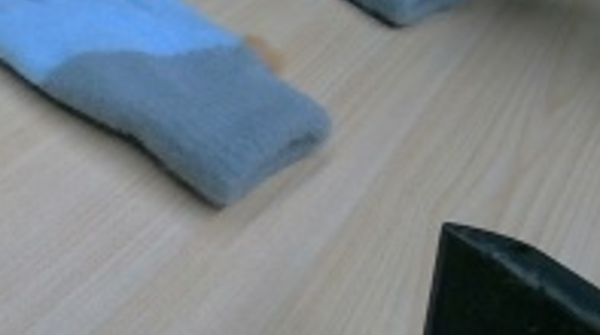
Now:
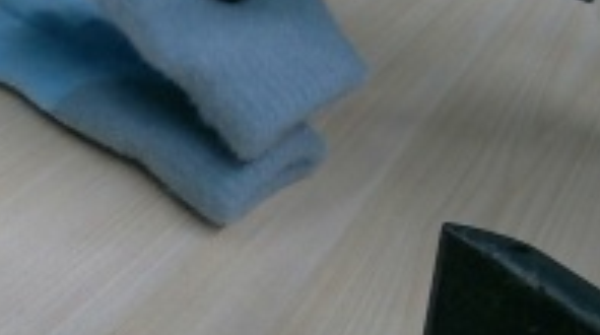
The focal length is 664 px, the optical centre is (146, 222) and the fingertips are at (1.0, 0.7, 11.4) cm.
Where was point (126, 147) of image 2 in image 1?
[120, 123]
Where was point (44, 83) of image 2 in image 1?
[34, 56]
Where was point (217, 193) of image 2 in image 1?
[218, 171]
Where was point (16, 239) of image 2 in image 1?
[5, 219]
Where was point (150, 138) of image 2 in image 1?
[147, 114]
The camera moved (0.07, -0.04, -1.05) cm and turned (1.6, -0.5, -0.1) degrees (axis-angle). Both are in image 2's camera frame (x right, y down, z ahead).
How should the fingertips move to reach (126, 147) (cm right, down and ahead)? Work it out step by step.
In image 1: (120, 123)
Lens distortion: small
Without the rotation = (120, 123) rotated by (-1.6, 0.5, 0.1) degrees = (126, 142)
Shift in y = 142 - 147 = -5 px, too small to triangulate
Depth ≈ 19.7 cm
Right of the camera = (x - centre x) · depth / focal length = (126 - 146) · 19.7 / 664 = -0.6 cm
Down from the camera = (y - centre y) · depth / focal length = (147 - 222) · 19.7 / 664 = -2.2 cm
Offset = (right, down, depth) - fingertips = (-0.6, -2.2, 19.7) - (1.0, 0.7, 11.4) = (-1.6, -2.9, 8.3) cm
If I closed now, would that point be between the fingertips? no
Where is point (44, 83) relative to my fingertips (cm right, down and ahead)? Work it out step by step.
In image 1: (34, 56)
Lens distortion: small
Without the rotation = (34, 56) rotated by (-1.6, 0.5, 0.1) degrees = (41, 76)
Shift in y = 76 - 83 = -7 px, too small to triangulate
Depth ≈ 21.1 cm
Right of the camera = (x - centre x) · depth / focal length = (44 - 146) · 21.1 / 664 = -3.2 cm
Down from the camera = (y - centre y) · depth / focal length = (83 - 222) · 21.1 / 664 = -4.4 cm
Offset = (right, down, depth) - fingertips = (-3.2, -4.4, 21.1) - (1.0, 0.7, 11.4) = (-4.2, -5.1, 9.7) cm
If I closed now, would that point be between the fingertips? no
